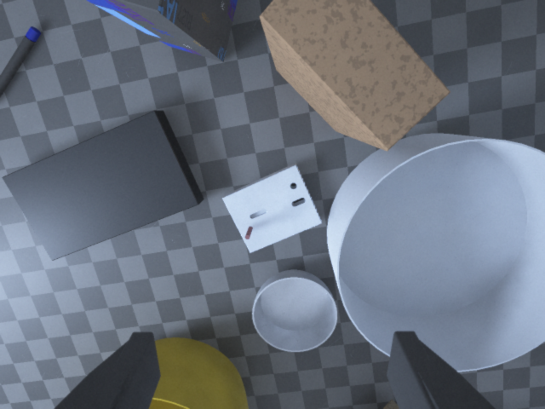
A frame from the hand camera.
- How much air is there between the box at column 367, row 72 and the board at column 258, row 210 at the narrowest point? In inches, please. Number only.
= 2
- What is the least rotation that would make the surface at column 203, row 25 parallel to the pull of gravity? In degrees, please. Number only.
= 0
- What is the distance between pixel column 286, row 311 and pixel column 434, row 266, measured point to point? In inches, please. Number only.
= 7
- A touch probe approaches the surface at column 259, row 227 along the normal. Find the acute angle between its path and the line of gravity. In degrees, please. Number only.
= 0
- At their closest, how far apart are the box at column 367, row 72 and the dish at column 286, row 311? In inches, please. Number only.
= 6
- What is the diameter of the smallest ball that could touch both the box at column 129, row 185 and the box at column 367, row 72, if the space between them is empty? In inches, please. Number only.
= 5
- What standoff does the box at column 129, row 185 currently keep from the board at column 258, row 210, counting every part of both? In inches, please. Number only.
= 1
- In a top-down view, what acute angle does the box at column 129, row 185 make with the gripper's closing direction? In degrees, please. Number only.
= 21
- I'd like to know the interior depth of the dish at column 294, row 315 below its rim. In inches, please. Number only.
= 1
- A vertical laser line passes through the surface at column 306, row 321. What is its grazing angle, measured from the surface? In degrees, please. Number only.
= 90
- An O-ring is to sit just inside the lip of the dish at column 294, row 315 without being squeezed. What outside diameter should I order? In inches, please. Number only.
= 4
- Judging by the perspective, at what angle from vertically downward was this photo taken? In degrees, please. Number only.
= 16
